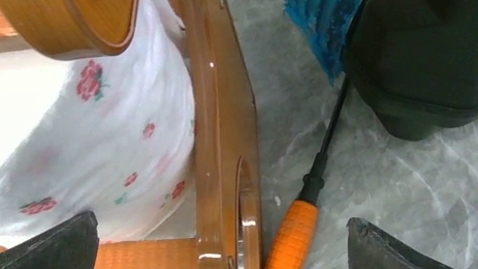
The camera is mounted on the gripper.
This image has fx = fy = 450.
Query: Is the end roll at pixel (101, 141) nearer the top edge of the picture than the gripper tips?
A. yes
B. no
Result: A
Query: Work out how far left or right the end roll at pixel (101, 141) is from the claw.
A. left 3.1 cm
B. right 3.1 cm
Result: A
